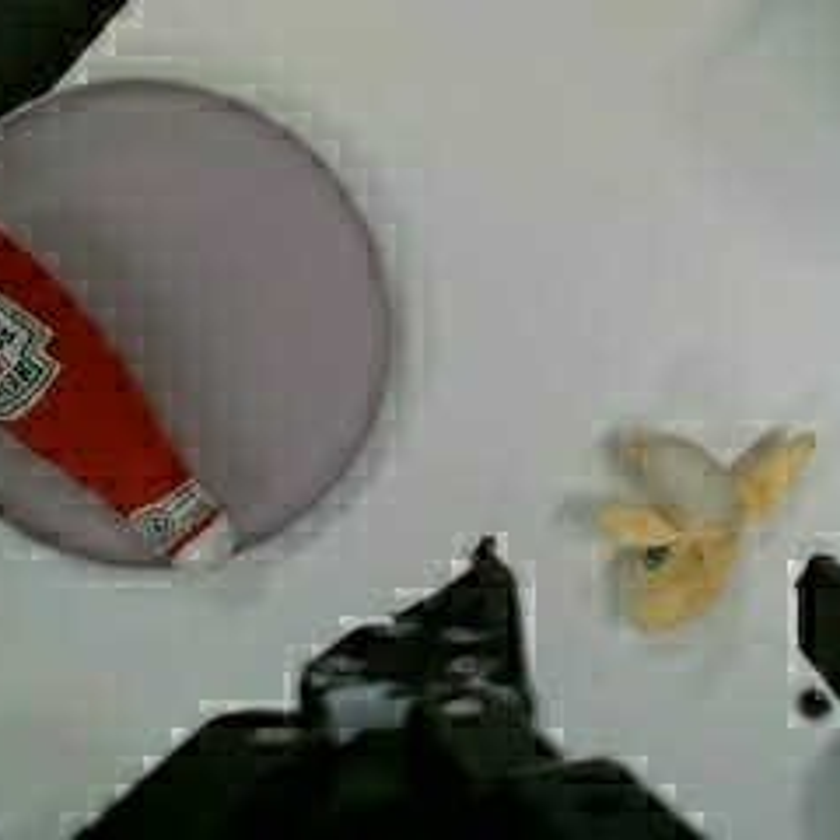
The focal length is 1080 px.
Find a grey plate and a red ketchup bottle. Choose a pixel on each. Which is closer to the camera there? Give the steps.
Grey plate: at (222, 246), depth ~ 55.4 cm
Red ketchup bottle: at (54, 386), depth ~ 49.6 cm
Compare the depths: 49.6 < 55.4
Answer: red ketchup bottle
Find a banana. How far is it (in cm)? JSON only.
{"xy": [694, 526], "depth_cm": 56.2}
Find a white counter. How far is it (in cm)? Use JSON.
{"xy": [572, 211], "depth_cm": 56.8}
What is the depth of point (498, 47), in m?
0.568
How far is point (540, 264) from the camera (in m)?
0.567
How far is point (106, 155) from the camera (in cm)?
55.6
